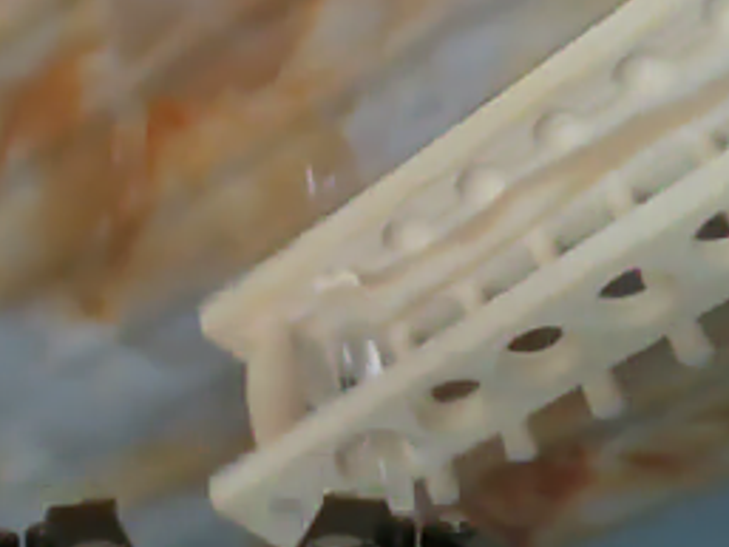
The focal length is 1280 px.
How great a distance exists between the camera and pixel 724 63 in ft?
1.183

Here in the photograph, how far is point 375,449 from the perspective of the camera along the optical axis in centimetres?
35.8

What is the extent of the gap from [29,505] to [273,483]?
182 millimetres

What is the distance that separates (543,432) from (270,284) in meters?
0.147

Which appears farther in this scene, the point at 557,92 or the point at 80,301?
the point at 80,301

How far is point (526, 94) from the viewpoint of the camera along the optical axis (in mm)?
373

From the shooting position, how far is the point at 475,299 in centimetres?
41.6

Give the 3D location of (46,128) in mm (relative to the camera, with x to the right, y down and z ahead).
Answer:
(-93, -42, 366)

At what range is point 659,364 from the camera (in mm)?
480

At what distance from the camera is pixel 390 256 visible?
0.404 meters

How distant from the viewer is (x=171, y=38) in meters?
0.348

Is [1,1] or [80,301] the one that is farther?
[80,301]

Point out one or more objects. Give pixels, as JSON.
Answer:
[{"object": "pale wooden rack", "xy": [659, 196]}, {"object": "test tube", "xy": [353, 389]}]

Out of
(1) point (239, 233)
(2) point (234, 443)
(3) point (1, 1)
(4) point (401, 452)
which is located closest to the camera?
(3) point (1, 1)

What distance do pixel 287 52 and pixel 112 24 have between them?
0.050 m

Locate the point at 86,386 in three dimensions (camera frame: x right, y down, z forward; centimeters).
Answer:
(-9.9, 4.1, 45.4)

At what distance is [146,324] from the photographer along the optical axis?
0.433 m

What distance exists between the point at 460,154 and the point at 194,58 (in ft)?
0.279
